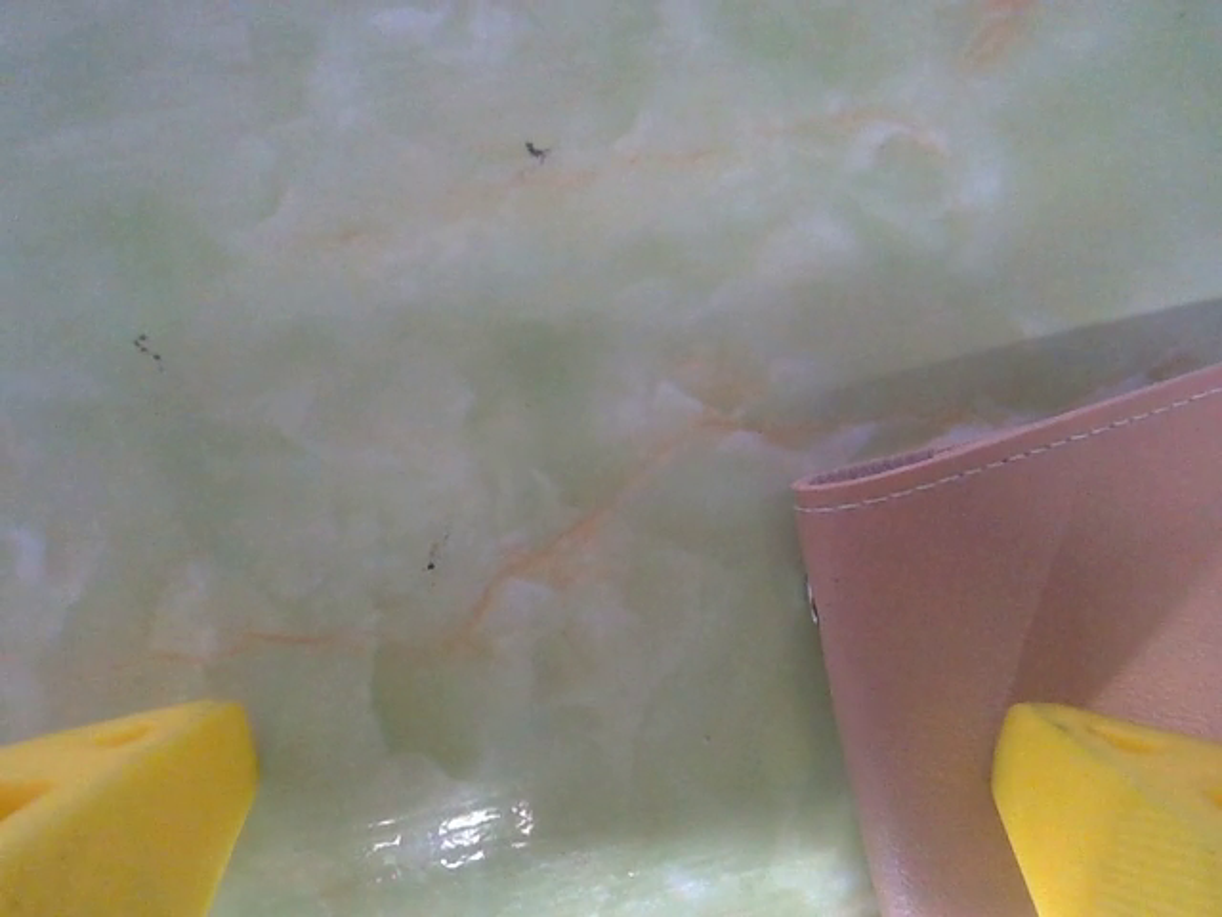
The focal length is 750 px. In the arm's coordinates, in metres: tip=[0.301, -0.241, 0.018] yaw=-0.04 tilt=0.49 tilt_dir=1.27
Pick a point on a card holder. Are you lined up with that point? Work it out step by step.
Card holder: at (993, 575)
Going straight down, the gripper lands at: (614, 679)
Error right in the picture ≈ 0.044 m
Error up in the picture ≈ 0.016 m
Picture right, in the arm's axes = (cos(yaw), sin(yaw)) = (cos(-0.04), sin(-0.04)) = (0.999, -0.040)
Picture up, in the arm's axes = (-sin(yaw), cos(yaw)) = (0.040, 0.999)
Move = error right · picture right + error up · picture up = 0.044 · (0.999, -0.040) + 0.016 · (0.040, 0.999) = (0.045, 0.014) m
New position = tip + move = (0.301, -0.241) + (0.045, 0.014) = (0.346, -0.227) m
Length of the move = √(0.045² + 0.014²) = 0.047 m
Lined up (within 0.02 m)? 0.047 ≥ 0.02, so no
